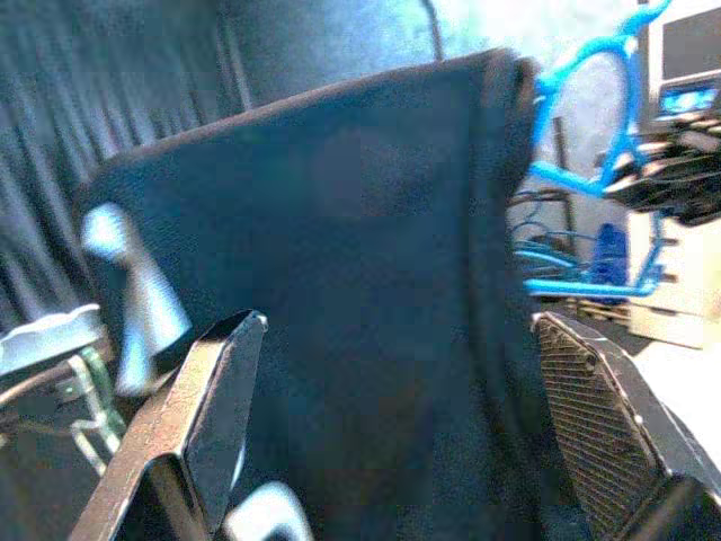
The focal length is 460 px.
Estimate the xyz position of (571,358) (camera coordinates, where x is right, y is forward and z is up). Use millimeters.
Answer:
(42, 91, -19)

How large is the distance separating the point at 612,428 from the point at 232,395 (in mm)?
65

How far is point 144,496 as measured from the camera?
62mm

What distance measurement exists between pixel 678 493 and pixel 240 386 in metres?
0.073

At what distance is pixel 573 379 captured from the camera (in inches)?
3.49

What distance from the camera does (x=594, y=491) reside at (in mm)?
81

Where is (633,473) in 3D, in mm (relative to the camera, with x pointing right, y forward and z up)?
(41, 69, -32)

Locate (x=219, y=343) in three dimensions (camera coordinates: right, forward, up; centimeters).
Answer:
(-2.8, 8.6, -1.5)

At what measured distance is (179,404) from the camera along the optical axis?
0.237ft

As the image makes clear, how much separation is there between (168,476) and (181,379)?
0.017m

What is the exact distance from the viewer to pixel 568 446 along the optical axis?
0.090m

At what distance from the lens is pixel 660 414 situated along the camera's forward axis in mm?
70

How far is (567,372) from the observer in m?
0.092

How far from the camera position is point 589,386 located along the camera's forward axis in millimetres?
83

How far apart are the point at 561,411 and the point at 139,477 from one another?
3.01 inches

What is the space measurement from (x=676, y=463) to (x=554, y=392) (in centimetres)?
3.2

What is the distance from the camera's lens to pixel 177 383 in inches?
3.02

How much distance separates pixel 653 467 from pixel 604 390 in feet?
0.049
